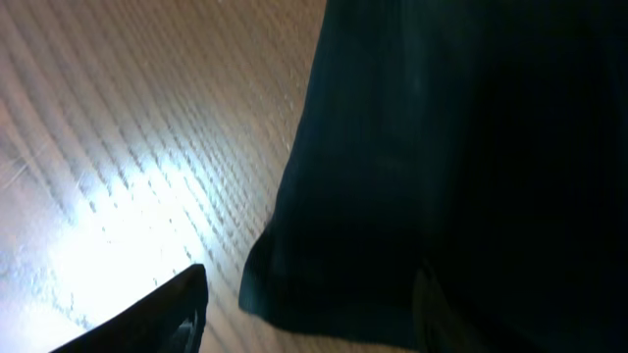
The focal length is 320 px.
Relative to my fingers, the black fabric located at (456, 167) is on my right.
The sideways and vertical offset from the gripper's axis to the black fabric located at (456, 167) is 5.6 cm right and 2.3 cm up.
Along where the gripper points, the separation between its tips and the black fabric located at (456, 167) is 4.2 cm.
